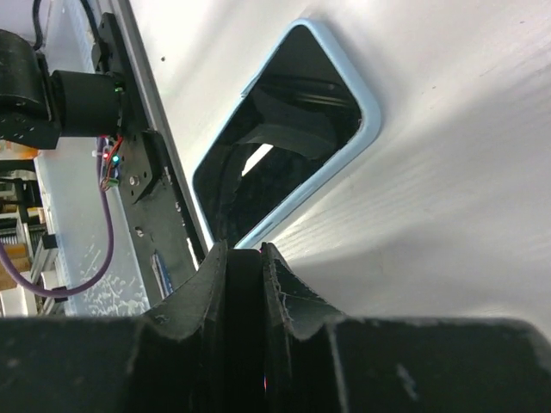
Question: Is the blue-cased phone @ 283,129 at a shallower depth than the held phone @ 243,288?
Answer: no

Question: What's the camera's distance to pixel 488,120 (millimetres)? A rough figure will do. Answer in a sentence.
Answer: Pixel 488,120 has a depth from the camera of 139 mm.

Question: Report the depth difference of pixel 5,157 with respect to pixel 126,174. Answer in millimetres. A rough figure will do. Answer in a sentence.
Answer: Along the optical axis, pixel 5,157 lies beyond pixel 126,174 by 312 mm.

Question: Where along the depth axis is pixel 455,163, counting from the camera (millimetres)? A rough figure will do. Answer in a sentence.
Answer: Pixel 455,163 lies at roughly 149 mm from the camera.

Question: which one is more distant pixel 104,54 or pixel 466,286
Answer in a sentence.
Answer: Of the two, pixel 104,54 and pixel 466,286, the farther is pixel 104,54.

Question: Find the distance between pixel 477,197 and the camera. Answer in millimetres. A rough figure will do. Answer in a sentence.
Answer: From the look of it, pixel 477,197 is 145 mm from the camera.

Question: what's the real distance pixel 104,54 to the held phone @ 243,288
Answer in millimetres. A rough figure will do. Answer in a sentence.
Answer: Measured in 3D, the distance from pixel 104,54 to the held phone @ 243,288 is 369 mm.

